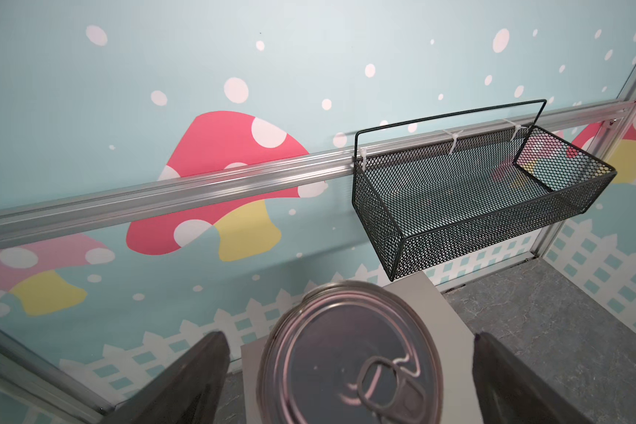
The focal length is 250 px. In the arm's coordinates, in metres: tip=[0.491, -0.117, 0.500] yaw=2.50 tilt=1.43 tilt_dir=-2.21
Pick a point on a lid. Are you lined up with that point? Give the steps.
Lid: pixel (351, 376)
Where the gripper would land if lowered vertically: (346, 384)
Offset right in the image ≈ 0.003 m
Offset up in the image ≈ 0.003 m
Image right, in the arm's axes = (cos(yaw), sin(yaw)) = (cos(2.50), sin(2.50)) = (-0.801, 0.598)
Image up, in the arm's axes = (-sin(yaw), cos(yaw)) = (-0.598, -0.801)
Move = offset right × image right + offset up × image up = 0.003 × (-0.801, 0.598) + 0.003 × (-0.598, -0.801) = (-0.004, -0.001) m
Goal = tip + move = (0.491, -0.117) + (-0.004, -0.001) = (0.487, -0.118) m
Length of the move = √((-0.004)² + (-0.001)²) = 0.004 m
Lined up (within 0.02 m)? 0.004 < 0.02, so yes
